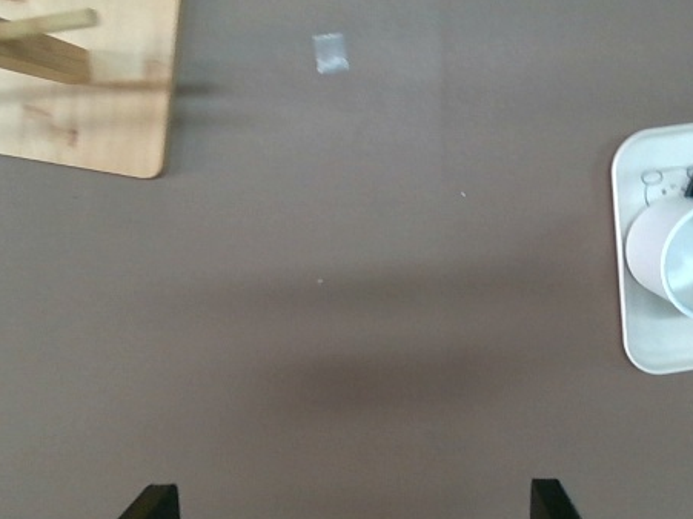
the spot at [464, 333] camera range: 530 mm
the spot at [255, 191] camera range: 521 mm
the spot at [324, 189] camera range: 518 mm
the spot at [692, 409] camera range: 530 mm
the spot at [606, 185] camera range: 503 mm
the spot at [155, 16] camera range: 497 mm
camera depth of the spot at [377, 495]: 559 mm
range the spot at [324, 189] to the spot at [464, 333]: 179 mm
